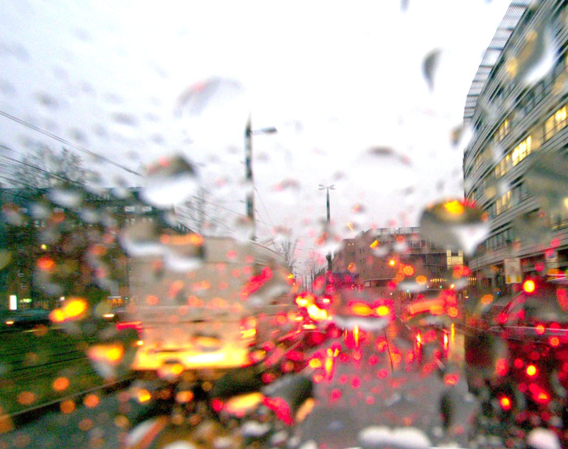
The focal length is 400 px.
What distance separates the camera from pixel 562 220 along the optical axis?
2012 cm

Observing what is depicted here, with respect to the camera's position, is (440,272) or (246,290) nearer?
(246,290)

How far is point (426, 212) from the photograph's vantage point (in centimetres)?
5356

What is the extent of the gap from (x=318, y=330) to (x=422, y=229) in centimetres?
4387

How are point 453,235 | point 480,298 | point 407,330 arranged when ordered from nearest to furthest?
point 407,330, point 480,298, point 453,235

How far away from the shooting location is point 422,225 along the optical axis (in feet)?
176

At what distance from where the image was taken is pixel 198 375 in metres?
6.27

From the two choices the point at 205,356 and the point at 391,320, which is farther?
the point at 391,320

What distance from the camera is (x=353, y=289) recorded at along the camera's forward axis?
95.0 ft

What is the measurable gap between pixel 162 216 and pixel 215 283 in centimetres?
116

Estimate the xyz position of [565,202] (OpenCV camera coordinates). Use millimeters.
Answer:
(15452, -1453, 20007)

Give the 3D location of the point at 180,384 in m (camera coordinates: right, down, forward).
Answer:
(-1.50, 2.35, 6.23)

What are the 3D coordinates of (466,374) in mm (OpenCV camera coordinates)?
(24042, 19452, 48001)

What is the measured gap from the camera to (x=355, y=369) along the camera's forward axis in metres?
27.8

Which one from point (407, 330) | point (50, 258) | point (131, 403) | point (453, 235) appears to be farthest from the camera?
point (50, 258)

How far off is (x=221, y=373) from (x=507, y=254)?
28.3 meters

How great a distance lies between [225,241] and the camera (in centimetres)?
662

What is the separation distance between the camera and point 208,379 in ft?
20.5

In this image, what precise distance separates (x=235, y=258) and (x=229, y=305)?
728 mm

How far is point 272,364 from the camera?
615cm

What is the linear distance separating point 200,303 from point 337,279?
76.9 feet

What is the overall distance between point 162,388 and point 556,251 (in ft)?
72.2
